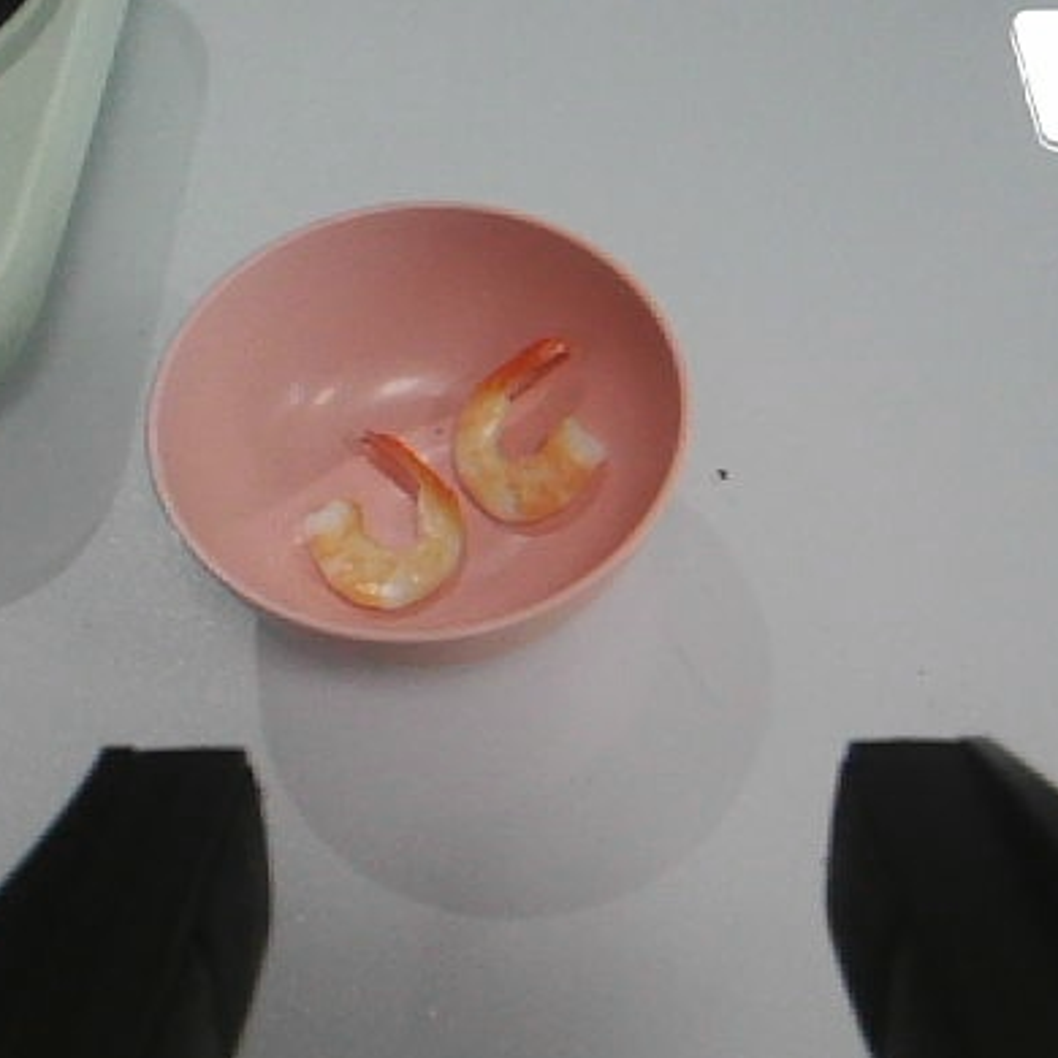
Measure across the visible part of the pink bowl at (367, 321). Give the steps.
Physical span ≈ 13.2 cm
Edge pixels: (150, 424), (684, 424)
Span in pixels = 684 − 150 = 534 px
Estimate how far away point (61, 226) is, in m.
0.398
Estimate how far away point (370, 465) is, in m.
0.378
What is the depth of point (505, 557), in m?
0.365
